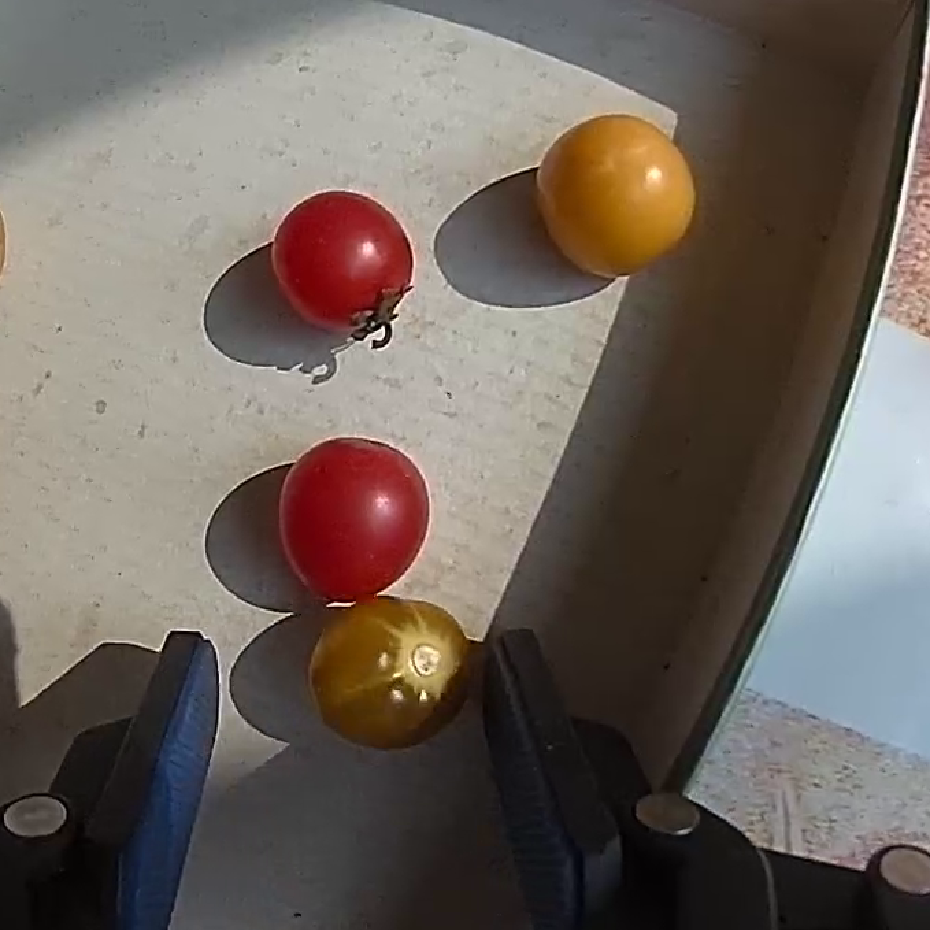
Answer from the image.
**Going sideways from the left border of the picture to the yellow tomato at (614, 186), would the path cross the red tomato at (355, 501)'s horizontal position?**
yes

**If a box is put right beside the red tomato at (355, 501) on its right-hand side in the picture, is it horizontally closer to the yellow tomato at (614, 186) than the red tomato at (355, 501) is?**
yes

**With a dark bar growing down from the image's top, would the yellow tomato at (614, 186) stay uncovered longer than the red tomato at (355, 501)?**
no

